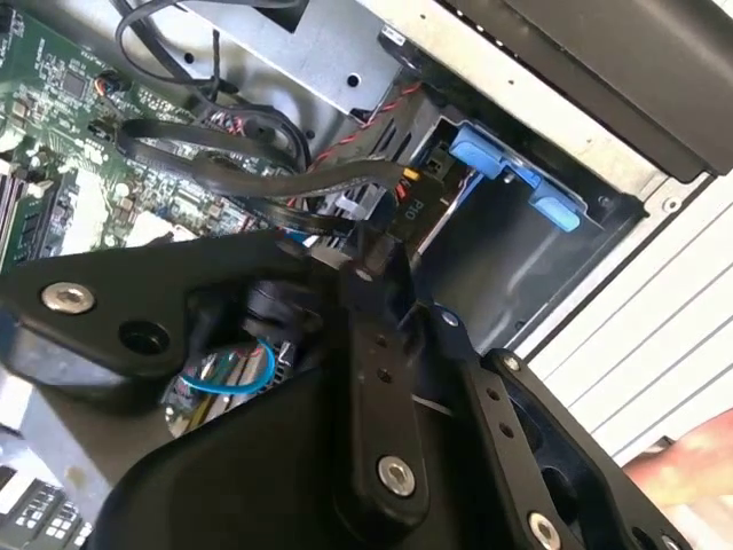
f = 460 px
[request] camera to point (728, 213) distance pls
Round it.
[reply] Approximately 12in.
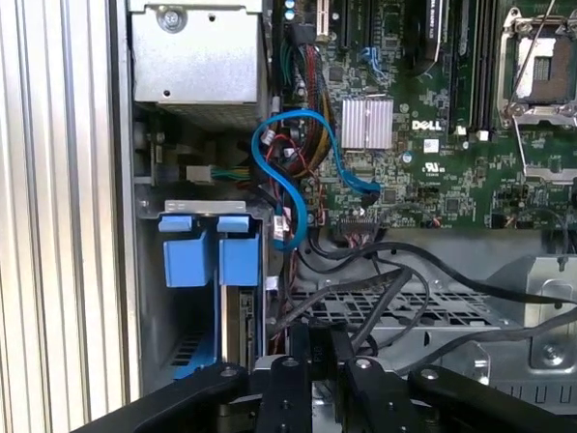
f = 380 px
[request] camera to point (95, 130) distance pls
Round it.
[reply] Approximately 14in.
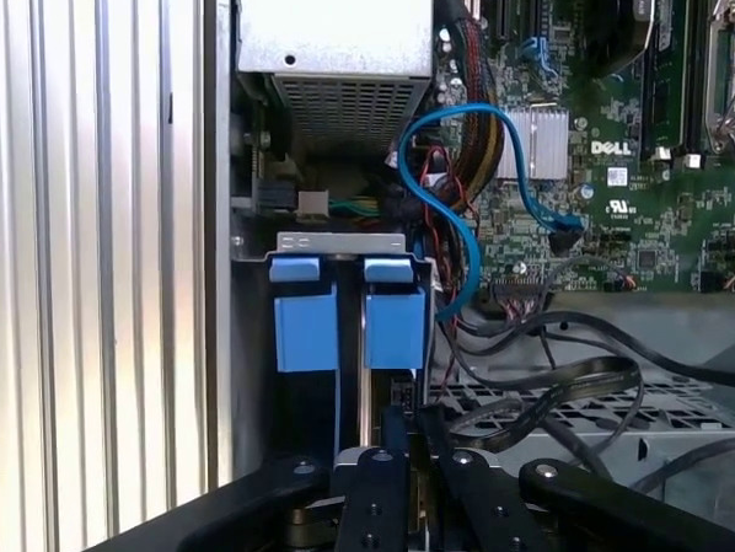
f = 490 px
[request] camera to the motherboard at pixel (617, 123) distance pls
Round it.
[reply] Approximately 12in.
